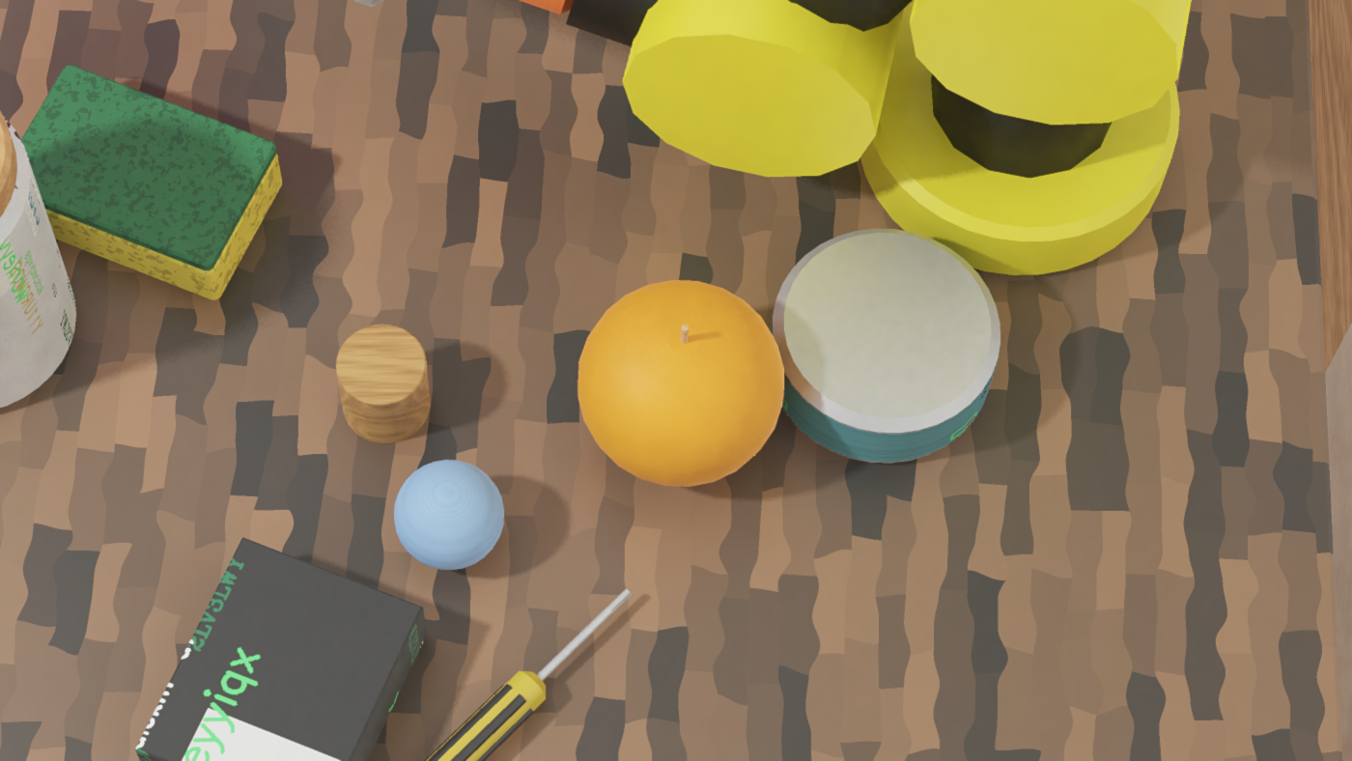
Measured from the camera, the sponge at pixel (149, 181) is 110.2 cm away.
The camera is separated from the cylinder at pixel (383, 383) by 106.3 cm.
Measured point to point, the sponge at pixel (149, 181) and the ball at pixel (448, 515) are 18.2 cm apart.
